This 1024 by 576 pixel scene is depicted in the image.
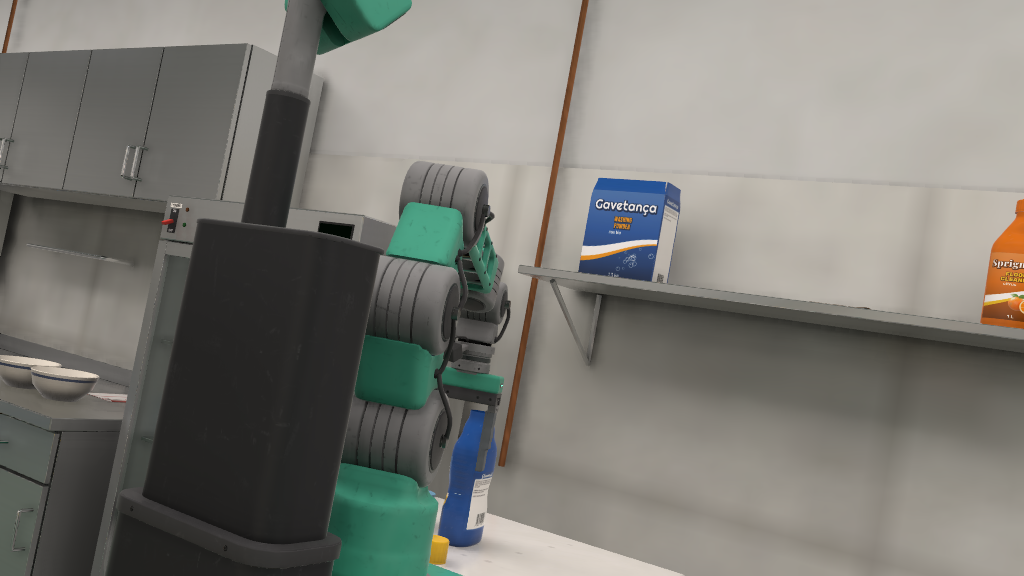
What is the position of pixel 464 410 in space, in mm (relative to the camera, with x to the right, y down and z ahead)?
(-129, 334, 2455)

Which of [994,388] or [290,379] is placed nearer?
[290,379]

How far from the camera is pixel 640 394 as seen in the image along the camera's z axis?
219.0 cm

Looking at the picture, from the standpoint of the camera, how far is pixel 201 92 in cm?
274.6

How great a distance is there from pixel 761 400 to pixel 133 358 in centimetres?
227.6

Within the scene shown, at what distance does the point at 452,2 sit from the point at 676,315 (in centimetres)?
120.6

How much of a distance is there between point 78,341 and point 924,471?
9.736 ft

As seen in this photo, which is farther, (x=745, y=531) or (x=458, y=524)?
(x=745, y=531)

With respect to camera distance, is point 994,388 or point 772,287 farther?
point 772,287

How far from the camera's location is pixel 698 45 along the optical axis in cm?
224.9

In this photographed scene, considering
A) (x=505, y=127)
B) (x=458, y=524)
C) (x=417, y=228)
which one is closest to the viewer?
(x=417, y=228)

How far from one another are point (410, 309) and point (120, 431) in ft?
5.48

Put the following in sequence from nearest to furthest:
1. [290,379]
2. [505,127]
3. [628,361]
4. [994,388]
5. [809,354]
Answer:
[290,379], [994,388], [809,354], [628,361], [505,127]

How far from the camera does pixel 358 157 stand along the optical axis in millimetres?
2801

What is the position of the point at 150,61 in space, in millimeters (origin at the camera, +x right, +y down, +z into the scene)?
(-1166, -731, 2908)

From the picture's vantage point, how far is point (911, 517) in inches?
72.33

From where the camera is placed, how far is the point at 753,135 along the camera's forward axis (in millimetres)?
2139

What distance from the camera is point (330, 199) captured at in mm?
2839

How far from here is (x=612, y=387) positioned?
7.321ft

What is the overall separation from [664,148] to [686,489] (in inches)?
32.83

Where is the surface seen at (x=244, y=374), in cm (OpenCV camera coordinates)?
(-24.9, 8.1, 83.9)

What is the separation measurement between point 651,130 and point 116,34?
2.43 meters

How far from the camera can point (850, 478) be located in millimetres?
1910
